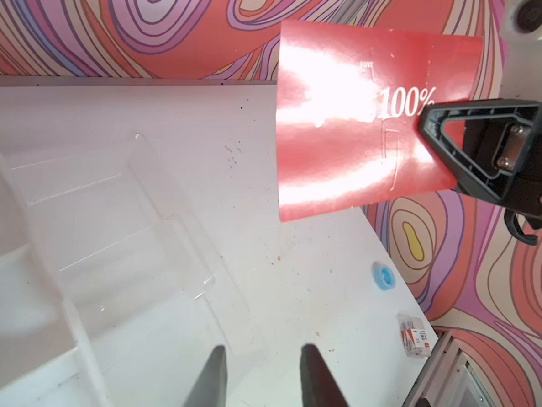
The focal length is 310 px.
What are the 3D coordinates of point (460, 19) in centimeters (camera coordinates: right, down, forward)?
(37.3, -34.2, 60.0)

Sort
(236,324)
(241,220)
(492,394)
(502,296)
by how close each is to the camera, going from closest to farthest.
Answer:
(236,324) → (241,220) → (502,296) → (492,394)

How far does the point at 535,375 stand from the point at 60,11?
1.061 meters

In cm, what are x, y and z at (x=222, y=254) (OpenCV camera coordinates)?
(-8.0, 7.6, 50.0)

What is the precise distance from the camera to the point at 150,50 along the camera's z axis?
0.549 meters

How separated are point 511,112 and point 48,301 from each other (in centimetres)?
31.1

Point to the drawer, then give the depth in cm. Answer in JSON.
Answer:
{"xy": [118, 228], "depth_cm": 42.5}

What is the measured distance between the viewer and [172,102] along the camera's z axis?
1.916 ft

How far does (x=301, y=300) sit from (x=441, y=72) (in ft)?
1.415

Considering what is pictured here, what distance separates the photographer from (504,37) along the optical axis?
234mm

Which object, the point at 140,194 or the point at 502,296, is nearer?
the point at 140,194

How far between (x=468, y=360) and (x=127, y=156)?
85.3 centimetres

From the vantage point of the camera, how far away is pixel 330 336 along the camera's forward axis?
1.813 ft

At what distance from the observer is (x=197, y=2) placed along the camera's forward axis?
20.52 inches

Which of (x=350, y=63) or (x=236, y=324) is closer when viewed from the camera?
(x=350, y=63)

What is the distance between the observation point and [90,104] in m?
0.483

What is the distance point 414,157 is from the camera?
8.12 inches

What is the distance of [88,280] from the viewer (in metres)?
0.378
